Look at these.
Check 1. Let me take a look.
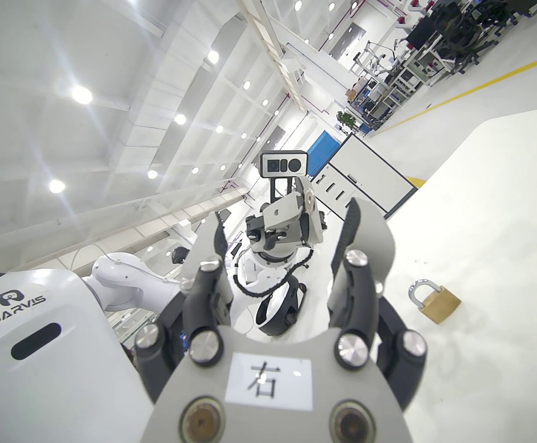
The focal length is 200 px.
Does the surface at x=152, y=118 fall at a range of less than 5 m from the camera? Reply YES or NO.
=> YES
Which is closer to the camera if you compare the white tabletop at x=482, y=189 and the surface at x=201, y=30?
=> white tabletop at x=482, y=189
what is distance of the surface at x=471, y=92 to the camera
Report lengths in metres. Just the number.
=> 2.51
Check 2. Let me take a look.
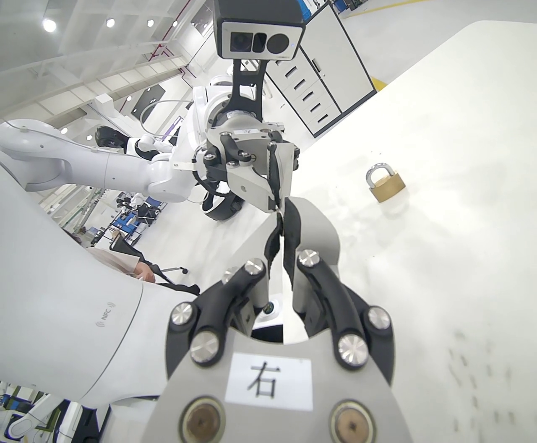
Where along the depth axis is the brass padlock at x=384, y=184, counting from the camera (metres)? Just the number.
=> 0.29
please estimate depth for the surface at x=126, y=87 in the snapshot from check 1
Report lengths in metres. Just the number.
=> 3.28
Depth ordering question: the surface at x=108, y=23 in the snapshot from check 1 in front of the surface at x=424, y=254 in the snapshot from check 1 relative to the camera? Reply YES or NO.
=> NO
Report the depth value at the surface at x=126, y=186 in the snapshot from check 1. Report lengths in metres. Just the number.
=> 4.56
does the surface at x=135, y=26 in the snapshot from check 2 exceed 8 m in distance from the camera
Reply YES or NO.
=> NO
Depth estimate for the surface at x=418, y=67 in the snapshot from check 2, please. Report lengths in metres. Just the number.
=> 0.43
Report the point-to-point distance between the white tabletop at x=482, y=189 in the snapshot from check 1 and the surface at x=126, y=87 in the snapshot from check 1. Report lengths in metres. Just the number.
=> 4.59
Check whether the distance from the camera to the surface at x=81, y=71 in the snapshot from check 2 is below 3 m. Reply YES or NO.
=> NO
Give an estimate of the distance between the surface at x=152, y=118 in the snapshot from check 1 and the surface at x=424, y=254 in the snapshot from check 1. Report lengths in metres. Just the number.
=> 4.59
